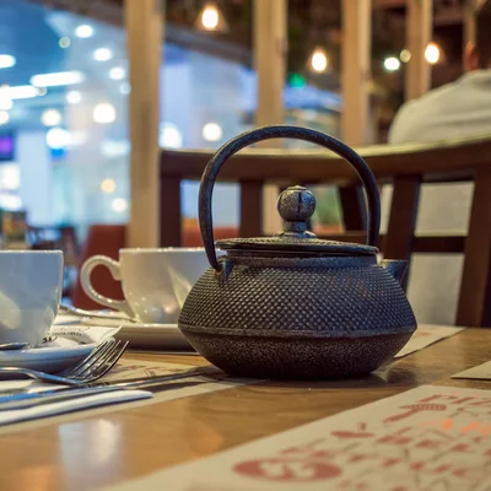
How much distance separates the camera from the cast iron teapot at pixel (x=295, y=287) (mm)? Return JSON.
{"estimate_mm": 793}
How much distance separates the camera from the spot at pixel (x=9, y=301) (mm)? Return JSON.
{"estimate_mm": 833}
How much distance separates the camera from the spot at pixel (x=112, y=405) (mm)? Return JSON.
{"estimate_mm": 711}
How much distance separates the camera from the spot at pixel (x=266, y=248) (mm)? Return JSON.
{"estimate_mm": 812}
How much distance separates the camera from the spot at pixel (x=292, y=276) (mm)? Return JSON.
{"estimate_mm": 798}
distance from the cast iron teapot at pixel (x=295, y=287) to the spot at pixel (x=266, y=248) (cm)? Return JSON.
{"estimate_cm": 3.3}
